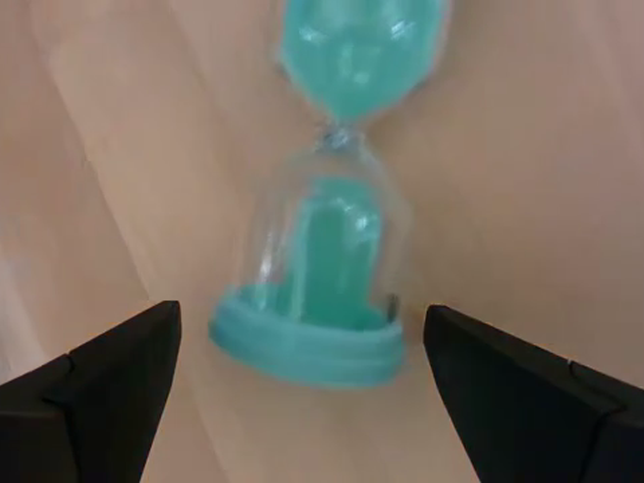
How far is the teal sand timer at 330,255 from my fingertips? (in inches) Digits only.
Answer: 0.7
